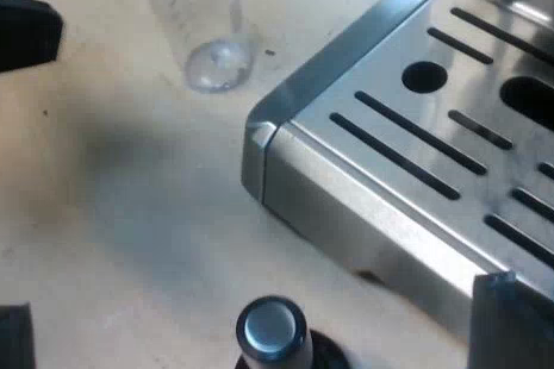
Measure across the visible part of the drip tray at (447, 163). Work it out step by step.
Real size ≈ 13.2 cm
Opposite edges: (408, 297), (544, 26)
Size in pixels = √((544 − 408)² + (297 − 26)²) = 303 px
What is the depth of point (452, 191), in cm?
28.0
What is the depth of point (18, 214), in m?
0.383
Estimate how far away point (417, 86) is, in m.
0.313
